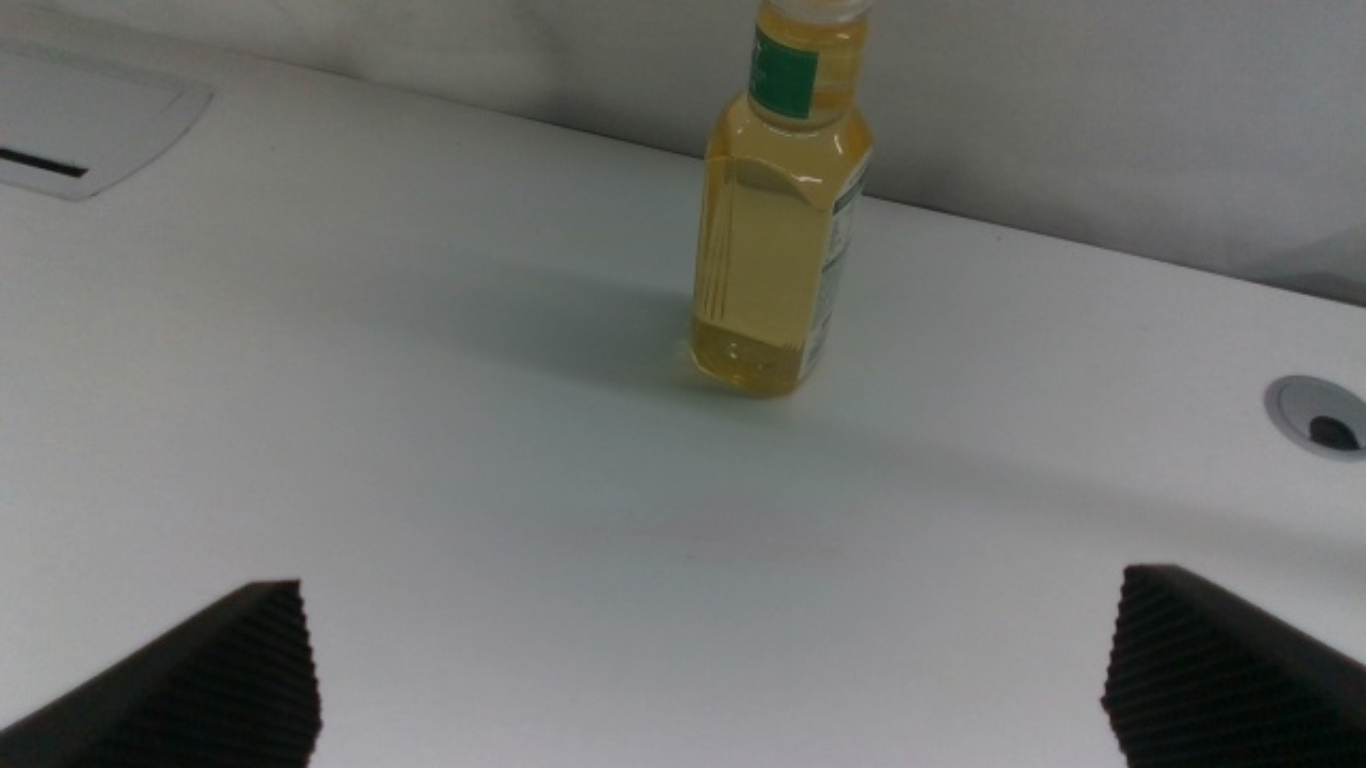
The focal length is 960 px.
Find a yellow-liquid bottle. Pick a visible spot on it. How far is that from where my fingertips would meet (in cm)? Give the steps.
Where the fingertips would meet: pixel (729, 649), depth ≈ 11.9 cm
Yellow-liquid bottle: pixel (790, 146), depth ≈ 36.0 cm
Ahead = object depth − fingertip depth = 36.0 − 11.9 = 24.1 cm
Right of the fingertips ≈ 3.8 cm
Down from the fingertips ≈ -12.3 cm
Distance = √(ahead² + right² + down²) = √(24.1² + 3.8² + (-12.3)²) = 27.3 cm
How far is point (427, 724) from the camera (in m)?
0.340
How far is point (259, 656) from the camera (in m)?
0.105
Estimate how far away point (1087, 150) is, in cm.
55.0
